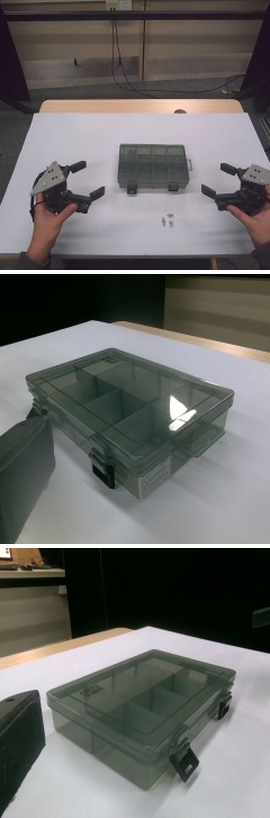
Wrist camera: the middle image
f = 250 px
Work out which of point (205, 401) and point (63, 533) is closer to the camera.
point (63, 533)
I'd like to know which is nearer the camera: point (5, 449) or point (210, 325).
point (5, 449)
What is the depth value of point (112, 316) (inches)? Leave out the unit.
44.6
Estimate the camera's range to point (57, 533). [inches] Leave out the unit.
7.0
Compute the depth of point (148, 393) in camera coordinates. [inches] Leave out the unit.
11.6
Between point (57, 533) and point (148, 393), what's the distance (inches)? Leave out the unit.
6.9
